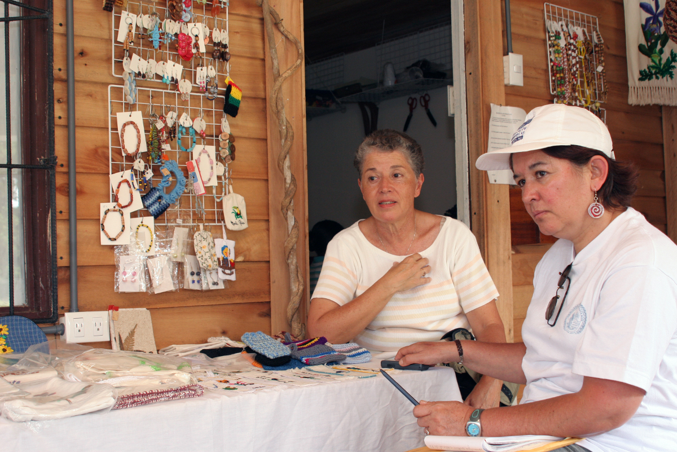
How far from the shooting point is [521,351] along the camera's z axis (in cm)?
138

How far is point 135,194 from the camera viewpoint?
189 cm

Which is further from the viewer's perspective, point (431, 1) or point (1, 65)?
point (431, 1)

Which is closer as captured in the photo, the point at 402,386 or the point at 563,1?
the point at 402,386

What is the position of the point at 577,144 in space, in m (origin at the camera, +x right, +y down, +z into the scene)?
(0.49, -0.16, 1.12)

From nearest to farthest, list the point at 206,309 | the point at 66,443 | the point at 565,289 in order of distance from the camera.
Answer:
1. the point at 66,443
2. the point at 565,289
3. the point at 206,309

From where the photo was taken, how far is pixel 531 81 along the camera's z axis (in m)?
2.79

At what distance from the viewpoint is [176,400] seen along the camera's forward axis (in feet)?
3.40

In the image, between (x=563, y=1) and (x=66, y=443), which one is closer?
(x=66, y=443)

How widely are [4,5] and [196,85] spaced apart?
64 centimetres

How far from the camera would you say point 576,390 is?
3.64 ft

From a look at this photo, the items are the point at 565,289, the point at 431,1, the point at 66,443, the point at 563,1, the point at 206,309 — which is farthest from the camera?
the point at 431,1

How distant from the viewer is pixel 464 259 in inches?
72.4

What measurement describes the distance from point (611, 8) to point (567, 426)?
2.90 meters

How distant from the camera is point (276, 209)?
2168mm

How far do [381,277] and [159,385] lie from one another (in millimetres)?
926

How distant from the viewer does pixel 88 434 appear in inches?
36.6

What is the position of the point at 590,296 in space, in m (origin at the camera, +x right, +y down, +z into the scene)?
(0.49, 0.14, 1.08)

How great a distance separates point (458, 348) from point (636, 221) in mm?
553

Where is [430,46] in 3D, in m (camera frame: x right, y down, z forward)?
(0.69, -1.34, 4.12)

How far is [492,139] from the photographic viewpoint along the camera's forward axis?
2.59m

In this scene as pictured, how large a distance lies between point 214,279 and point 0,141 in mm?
823

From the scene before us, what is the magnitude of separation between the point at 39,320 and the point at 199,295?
0.52m
